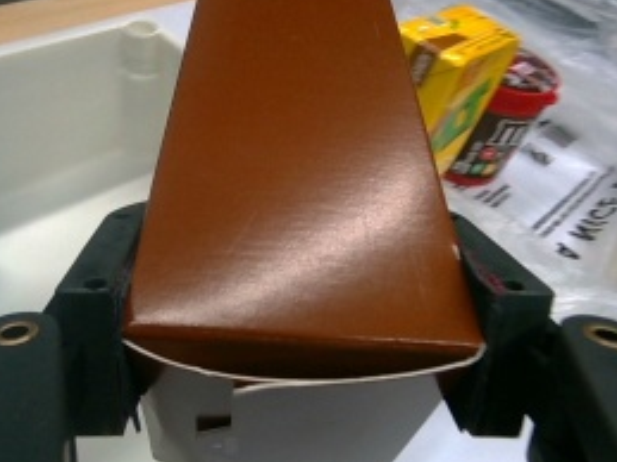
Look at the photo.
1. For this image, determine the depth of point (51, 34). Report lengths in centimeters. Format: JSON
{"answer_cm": 39}
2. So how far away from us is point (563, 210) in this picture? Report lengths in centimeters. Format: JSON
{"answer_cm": 37}
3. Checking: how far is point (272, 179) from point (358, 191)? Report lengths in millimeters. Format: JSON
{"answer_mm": 15}
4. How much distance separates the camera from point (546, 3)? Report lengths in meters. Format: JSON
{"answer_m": 0.38}
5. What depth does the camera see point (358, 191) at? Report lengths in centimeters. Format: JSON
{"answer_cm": 9}
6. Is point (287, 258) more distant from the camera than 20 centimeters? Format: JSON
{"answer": false}
